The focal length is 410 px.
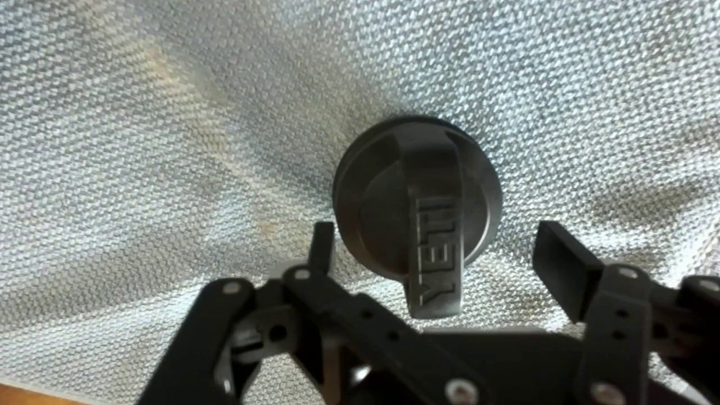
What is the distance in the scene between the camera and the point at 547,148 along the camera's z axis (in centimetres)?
22.2

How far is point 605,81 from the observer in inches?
8.28

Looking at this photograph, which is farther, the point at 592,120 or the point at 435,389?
the point at 592,120

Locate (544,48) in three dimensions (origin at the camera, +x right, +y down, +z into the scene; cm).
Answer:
(9.0, -7.6, 20.3)

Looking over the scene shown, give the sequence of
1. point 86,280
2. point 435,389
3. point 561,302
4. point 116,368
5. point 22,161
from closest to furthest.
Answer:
point 435,389 < point 561,302 < point 22,161 < point 86,280 < point 116,368

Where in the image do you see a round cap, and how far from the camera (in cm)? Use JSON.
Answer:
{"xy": [382, 208], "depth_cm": 16.3}

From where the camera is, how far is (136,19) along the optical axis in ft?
0.636

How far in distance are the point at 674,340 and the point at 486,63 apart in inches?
5.63

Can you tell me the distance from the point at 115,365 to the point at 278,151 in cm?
18.4

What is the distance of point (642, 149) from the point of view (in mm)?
224

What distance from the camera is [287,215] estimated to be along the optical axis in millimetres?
232

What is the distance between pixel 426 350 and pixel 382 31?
16.4cm

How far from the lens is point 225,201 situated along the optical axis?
0.228 meters

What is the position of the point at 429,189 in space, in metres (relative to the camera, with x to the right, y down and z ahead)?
(0.023, -0.005, 0.140)

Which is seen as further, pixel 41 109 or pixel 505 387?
pixel 41 109

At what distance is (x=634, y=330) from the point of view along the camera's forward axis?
8.7 centimetres

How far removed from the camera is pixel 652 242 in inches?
9.46

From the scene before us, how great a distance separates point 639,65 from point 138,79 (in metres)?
0.251
